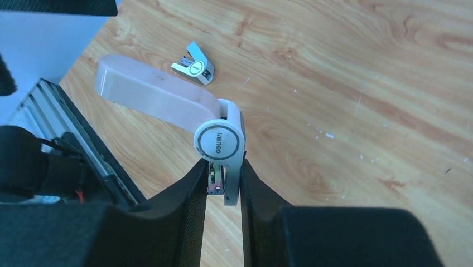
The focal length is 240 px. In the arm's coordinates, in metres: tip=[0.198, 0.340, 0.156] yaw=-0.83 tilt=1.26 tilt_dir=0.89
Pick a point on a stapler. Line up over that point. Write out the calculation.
Stapler: pixel (167, 94)
Where the gripper would land: (224, 163)
Offset right in the picture ≈ -0.002 m
Offset up in the picture ≈ 0.020 m
Picture right, in the arm's axes = (cos(yaw), sin(yaw)) = (cos(-0.83), sin(-0.83)) = (0.675, -0.738)
Picture up, in the arm's axes = (-sin(yaw), cos(yaw)) = (0.738, 0.675)
Move = offset right * picture right + offset up * picture up = -0.002 * (0.675, -0.738) + 0.020 * (0.738, 0.675) = (0.013, 0.015) m
Goal = tip + move = (0.198, 0.340) + (0.013, 0.015) = (0.211, 0.355) m
Length of the move = sqrt(0.013^2 + 0.015^2) = 0.01985 m
Lined up before moving (within 0.02 m)? 0.01985 < 0.02, so yes
